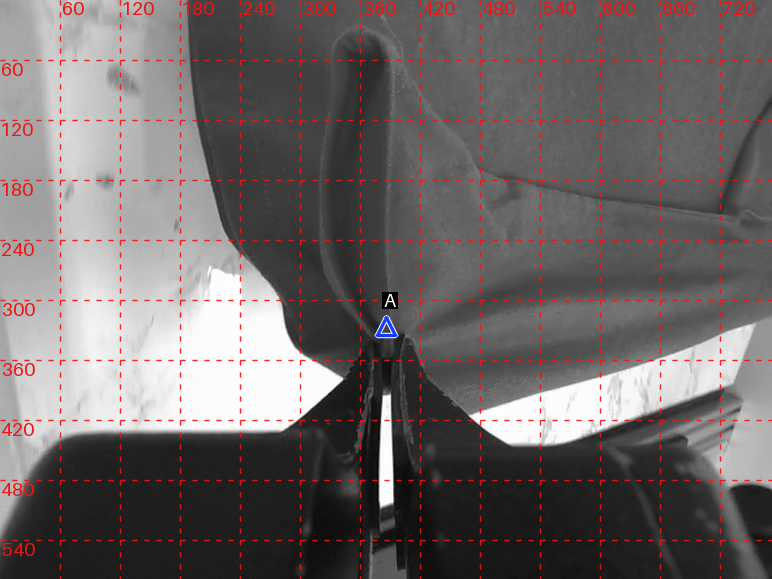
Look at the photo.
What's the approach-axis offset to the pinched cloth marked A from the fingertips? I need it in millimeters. 8 mm
